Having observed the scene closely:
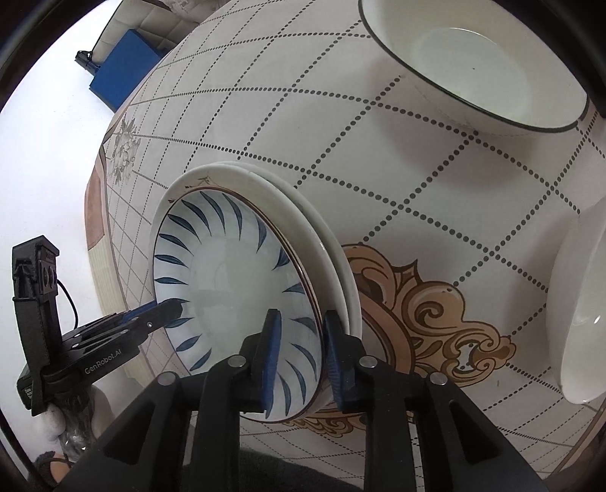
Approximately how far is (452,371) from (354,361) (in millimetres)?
101

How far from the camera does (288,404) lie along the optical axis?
141 millimetres

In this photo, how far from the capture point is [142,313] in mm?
155

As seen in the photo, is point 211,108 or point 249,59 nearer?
point 249,59

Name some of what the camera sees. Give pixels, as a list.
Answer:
- blue box (121, 72)
- black-rimmed bowl (477, 64)
- white bowl (583, 303)

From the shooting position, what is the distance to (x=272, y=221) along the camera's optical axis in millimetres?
112

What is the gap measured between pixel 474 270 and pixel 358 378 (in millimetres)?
92

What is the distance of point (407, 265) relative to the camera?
0.410ft

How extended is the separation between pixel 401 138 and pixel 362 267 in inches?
3.19

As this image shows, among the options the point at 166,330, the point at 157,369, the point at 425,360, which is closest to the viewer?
the point at 425,360

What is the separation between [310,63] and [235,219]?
12.4 cm

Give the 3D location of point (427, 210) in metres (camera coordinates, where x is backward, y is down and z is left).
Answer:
(-0.114, -0.025, -0.069)

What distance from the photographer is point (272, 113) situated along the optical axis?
14.6 centimetres

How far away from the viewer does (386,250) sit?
130 millimetres

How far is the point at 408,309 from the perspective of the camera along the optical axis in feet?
0.42

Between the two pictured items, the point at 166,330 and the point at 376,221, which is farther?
the point at 166,330

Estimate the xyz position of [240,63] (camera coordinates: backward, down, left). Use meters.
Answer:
(-0.148, -0.171, 0.053)

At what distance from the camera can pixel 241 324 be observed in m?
0.17
